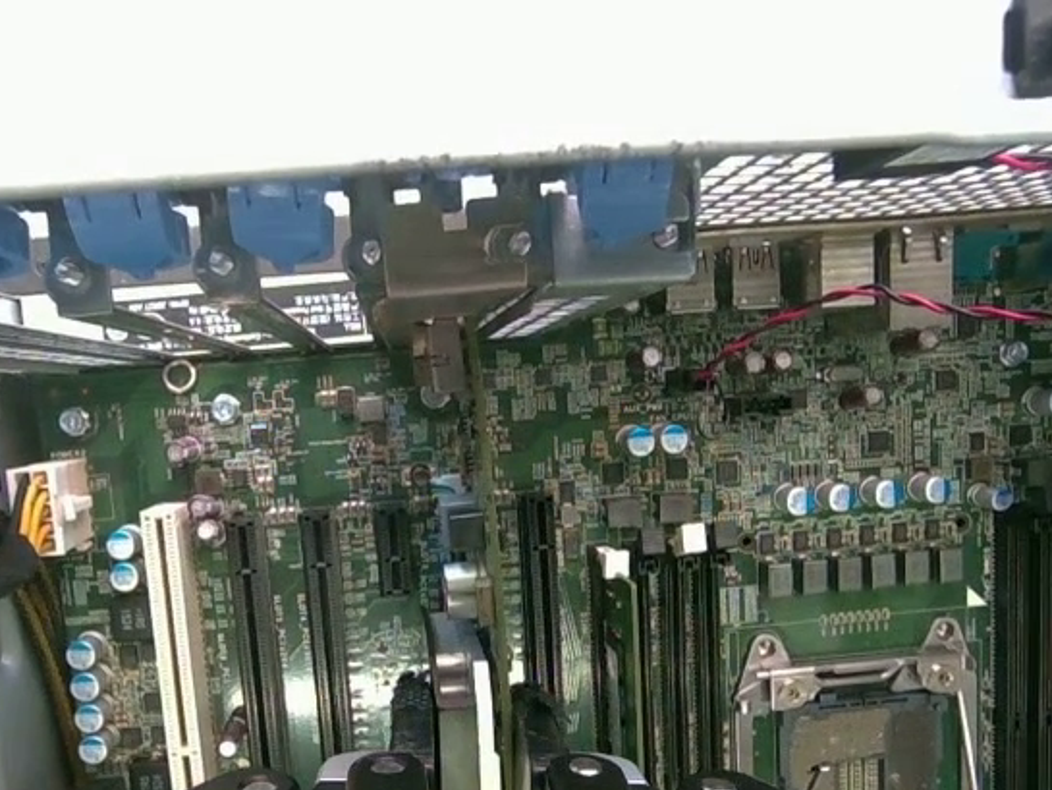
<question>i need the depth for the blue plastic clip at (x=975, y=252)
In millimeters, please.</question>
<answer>211</answer>
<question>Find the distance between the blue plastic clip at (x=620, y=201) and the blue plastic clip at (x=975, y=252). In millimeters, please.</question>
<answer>177</answer>
